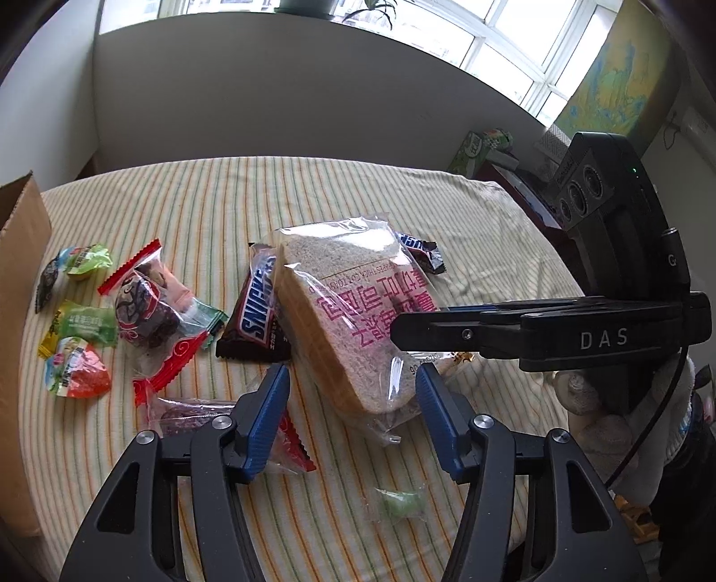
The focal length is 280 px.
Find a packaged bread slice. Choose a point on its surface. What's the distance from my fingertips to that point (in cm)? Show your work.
Where the fingertips would meet: at (351, 368), depth ~ 13.1 cm
Packaged bread slice: at (344, 277), depth ~ 13.5 cm
Ahead = object depth - fingertip depth = 13.5 - 13.1 = 0.4 cm
Right of the fingertips ~ -0.4 cm
Down from the fingertips ~ -4.4 cm
Straight-line distance = sqrt(ahead**2 + right**2 + down**2) = sqrt(0.4**2 + (-0.4)**2 + (-4.4)**2) = 4.4 cm
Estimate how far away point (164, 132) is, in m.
0.458
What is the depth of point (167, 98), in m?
0.392
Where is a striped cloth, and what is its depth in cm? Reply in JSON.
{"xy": [312, 530], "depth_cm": 9.6}
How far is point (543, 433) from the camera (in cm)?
16.1
